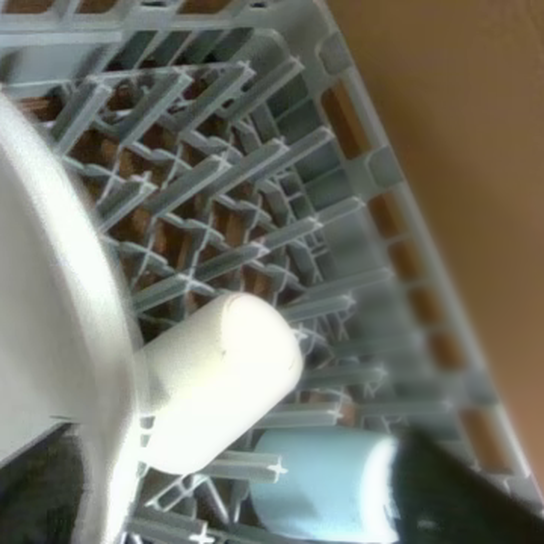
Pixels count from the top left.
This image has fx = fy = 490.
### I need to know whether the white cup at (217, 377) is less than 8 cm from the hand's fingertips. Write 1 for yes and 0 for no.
0

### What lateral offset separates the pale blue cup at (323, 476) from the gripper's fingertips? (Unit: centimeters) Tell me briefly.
5.0 cm to the right, more or less.

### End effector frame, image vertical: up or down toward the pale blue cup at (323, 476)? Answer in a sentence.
Move down in the image.

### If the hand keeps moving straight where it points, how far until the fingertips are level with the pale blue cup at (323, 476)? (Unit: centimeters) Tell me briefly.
About 13.5 cm.

